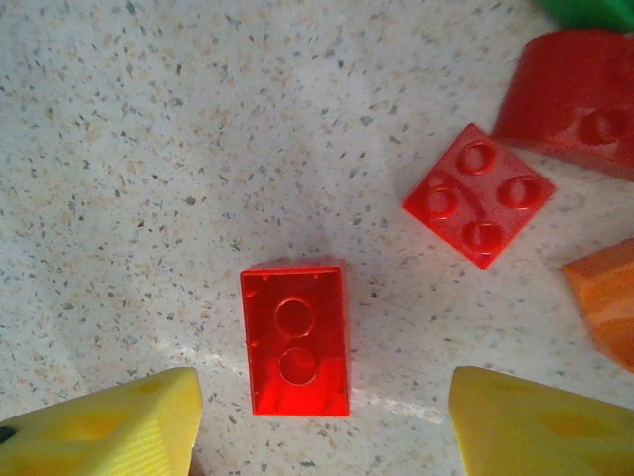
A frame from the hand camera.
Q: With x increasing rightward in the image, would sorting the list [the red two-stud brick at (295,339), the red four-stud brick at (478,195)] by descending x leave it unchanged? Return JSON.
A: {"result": "no"}
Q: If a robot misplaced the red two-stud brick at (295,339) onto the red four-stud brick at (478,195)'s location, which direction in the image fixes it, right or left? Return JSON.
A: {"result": "left"}
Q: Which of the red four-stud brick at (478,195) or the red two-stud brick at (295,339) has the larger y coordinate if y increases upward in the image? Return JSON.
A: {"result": "the red four-stud brick"}
